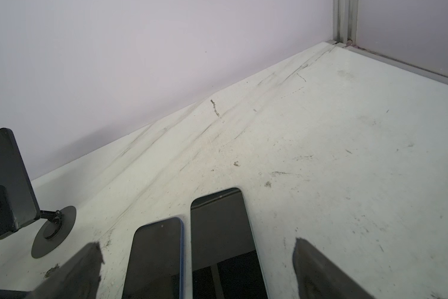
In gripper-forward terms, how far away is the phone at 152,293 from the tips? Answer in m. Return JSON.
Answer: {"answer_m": 0.056}
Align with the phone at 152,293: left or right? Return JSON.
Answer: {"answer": "left"}
